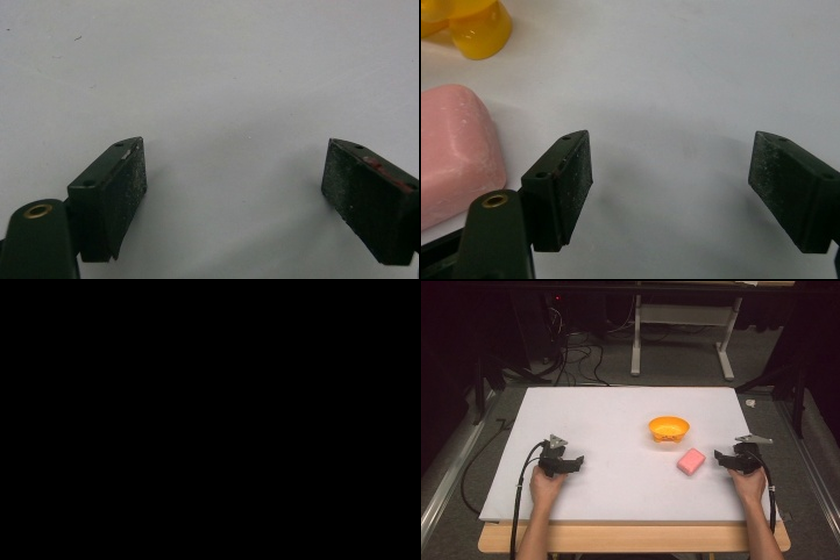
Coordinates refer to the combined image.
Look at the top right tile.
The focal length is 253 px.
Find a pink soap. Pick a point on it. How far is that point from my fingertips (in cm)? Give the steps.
Where the fingertips would meet: at (669, 158), depth: about 11.2 cm
Pink soap: at (444, 153), depth: about 9.2 cm
Ahead = object depth - fingertip depth = 9.2 - 11.2 = -2.0 cm
Right of the fingertips: about -8.4 cm
Down from the fingertips: about -0.3 cm
Total distance = sqrt(ahead^2 + right^2 + down^2) = sqrt((-2.0)^2 + (-8.4)^2 + (-0.3)^2) = 8.6 cm
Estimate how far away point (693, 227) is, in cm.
10.4
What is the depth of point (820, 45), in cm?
15.9
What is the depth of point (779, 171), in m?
0.081
